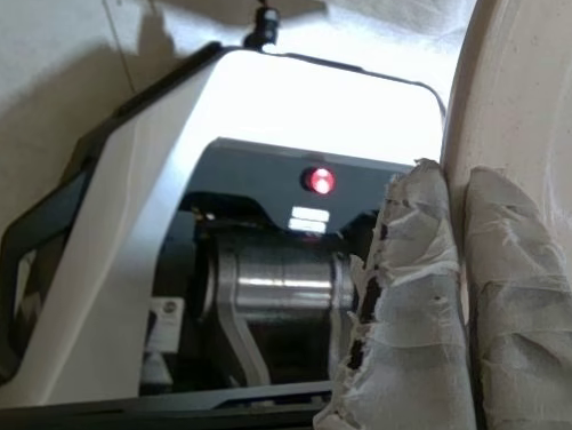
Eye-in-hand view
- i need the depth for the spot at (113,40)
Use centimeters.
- ~92.5 centimeters
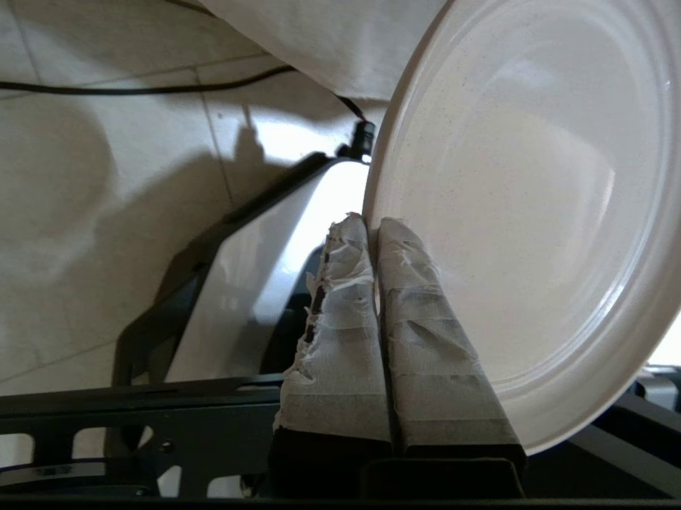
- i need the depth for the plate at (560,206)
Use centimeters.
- ~19.6 centimeters
